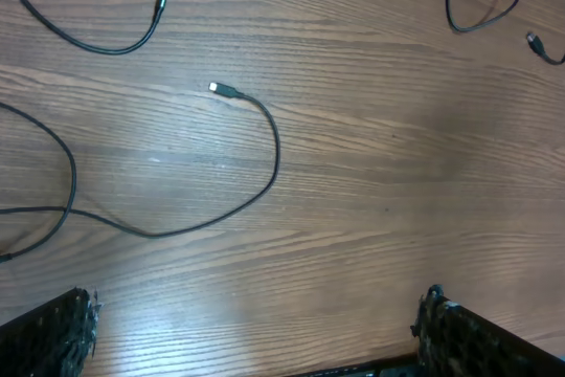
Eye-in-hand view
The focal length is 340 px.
Q: how much to nudge the hand left or right for the small plug at (219, 88)
Reply in plain English.
A: The lateral move that lines the hand up with the small plug at (219, 88) is 0.049 m left.
Q: how far ahead along the gripper direction is the small plug at (219, 88)
Reply in plain English.
A: Projected onto the approach axis, the distance from the fingertips to the small plug at (219, 88) comes to 0.337 m.
